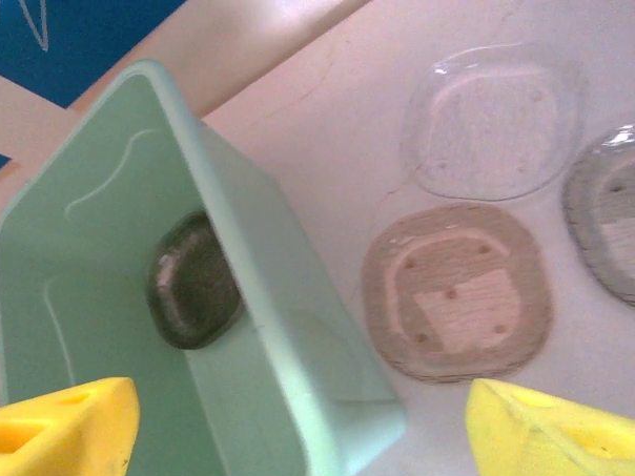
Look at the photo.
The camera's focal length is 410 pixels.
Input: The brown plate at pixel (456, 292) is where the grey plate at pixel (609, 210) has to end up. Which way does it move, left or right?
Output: Left
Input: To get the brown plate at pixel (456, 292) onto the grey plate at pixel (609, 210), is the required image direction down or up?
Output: Up
